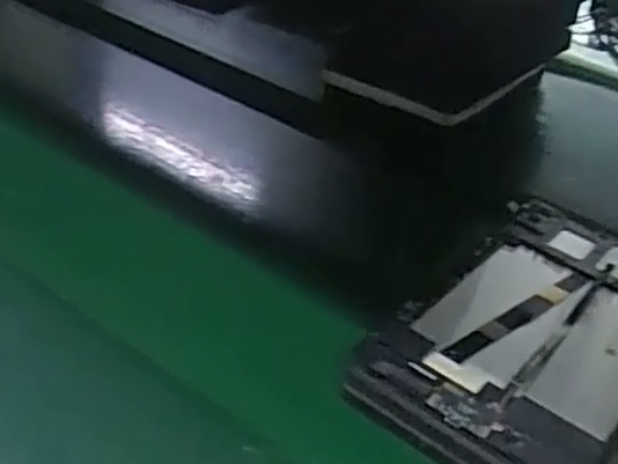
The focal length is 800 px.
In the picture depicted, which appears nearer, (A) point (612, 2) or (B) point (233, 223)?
(B) point (233, 223)

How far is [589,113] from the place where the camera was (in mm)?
833

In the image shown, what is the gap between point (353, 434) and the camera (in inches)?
17.91

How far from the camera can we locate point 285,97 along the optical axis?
0.780 metres

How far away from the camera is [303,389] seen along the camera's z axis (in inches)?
18.79

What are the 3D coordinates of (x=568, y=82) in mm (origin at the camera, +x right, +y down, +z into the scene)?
(293, -168, 867)

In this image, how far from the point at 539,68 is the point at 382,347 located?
45.0 centimetres

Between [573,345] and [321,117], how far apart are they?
1.265ft

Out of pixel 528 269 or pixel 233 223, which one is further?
pixel 233 223

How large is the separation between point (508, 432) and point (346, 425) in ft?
0.300

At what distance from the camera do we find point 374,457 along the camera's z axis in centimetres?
44.6

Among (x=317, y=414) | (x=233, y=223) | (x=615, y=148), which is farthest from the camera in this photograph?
(x=615, y=148)

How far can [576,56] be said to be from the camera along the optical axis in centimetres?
90.5

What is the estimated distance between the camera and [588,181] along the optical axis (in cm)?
87.8

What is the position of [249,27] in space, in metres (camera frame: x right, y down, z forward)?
(-0.069, -0.238, 0.914)

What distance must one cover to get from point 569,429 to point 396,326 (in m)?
0.115

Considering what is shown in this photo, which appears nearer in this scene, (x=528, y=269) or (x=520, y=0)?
(x=528, y=269)

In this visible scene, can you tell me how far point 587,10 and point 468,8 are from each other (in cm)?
38.6

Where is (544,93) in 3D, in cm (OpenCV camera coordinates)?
(24.8, -14.6, 81.2)

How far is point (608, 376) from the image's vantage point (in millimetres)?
461

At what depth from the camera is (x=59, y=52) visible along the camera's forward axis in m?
0.904

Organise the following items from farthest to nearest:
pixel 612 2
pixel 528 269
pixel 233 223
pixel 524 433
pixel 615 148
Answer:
pixel 612 2 > pixel 615 148 > pixel 233 223 > pixel 528 269 > pixel 524 433

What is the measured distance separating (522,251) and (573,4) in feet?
1.065
